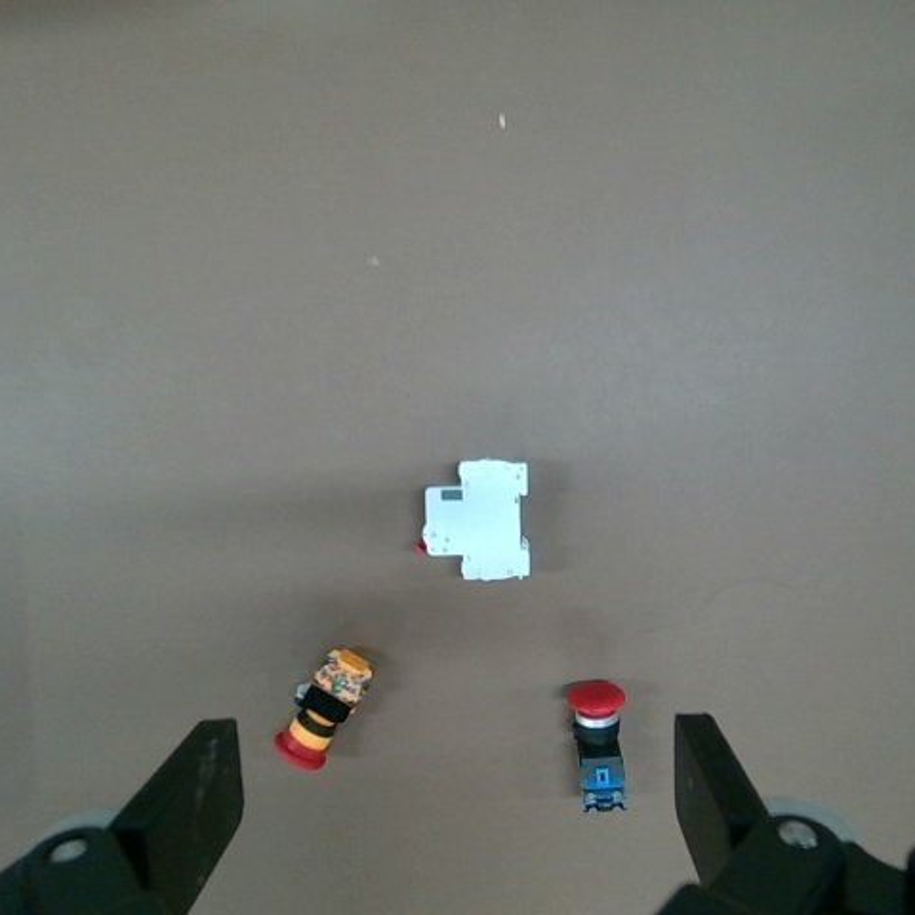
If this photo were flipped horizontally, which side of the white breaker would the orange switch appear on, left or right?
right
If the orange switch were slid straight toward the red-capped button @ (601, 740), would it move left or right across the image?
right
